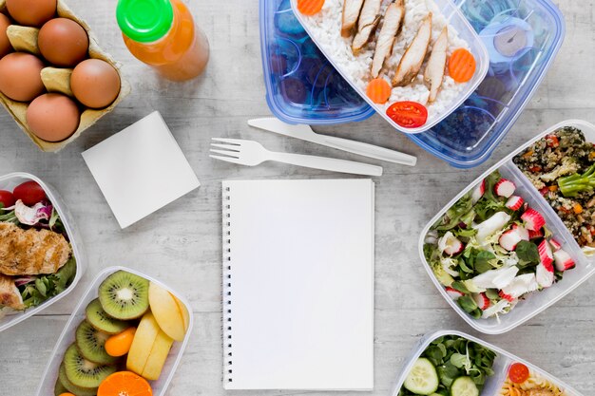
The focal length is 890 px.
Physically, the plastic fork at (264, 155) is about 0.172 m in length.
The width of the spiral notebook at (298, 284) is 0.150 m.
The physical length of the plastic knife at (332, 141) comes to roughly 0.172 m.
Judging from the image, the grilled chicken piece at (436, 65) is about 0.068 m long.
